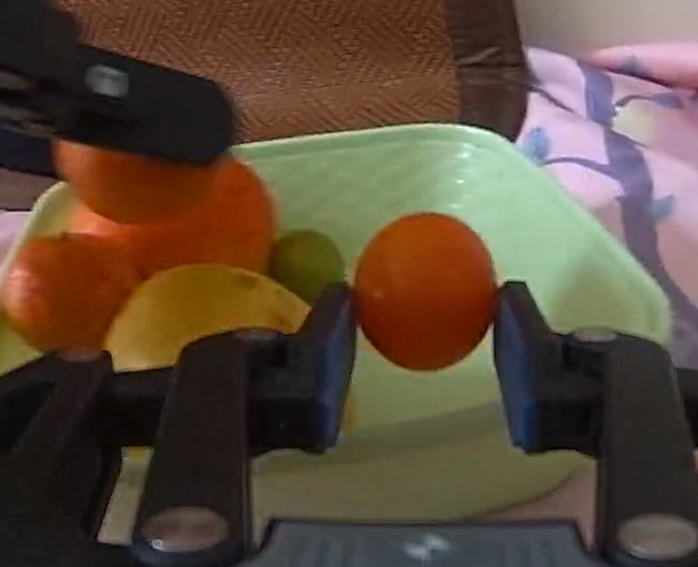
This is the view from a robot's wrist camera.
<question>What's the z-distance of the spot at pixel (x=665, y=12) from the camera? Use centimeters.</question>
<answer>About 40.8 centimeters</answer>
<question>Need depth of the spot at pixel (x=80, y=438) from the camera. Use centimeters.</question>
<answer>About 8.2 centimeters</answer>
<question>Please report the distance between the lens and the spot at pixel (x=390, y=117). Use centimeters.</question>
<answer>About 41.4 centimeters</answer>
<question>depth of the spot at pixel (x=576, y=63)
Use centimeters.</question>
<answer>About 39.5 centimeters</answer>
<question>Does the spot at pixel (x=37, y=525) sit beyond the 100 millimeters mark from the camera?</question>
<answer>No</answer>
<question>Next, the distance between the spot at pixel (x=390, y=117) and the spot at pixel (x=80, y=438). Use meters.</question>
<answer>About 0.352 meters</answer>
